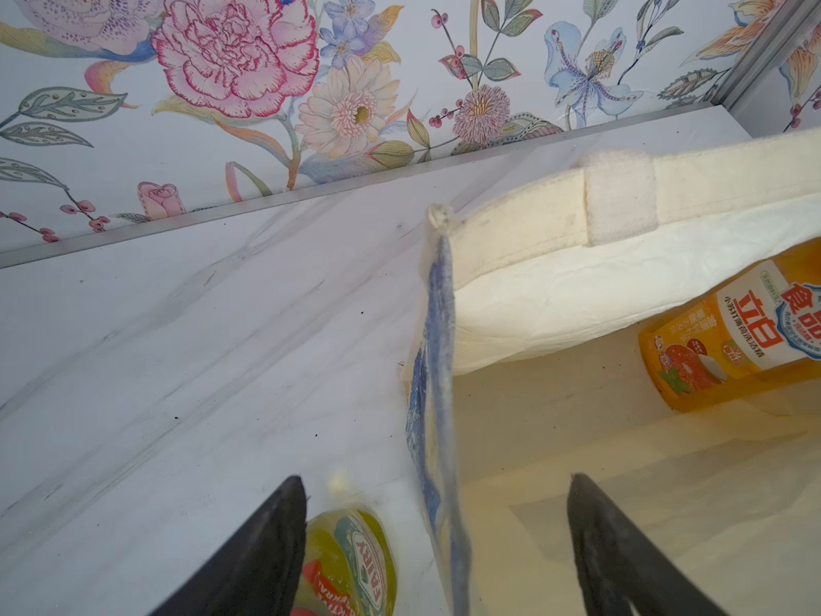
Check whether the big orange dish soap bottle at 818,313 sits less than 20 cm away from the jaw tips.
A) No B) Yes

A

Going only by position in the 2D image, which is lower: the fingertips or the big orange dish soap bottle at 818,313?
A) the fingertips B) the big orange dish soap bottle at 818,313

A

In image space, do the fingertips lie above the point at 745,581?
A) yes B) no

A

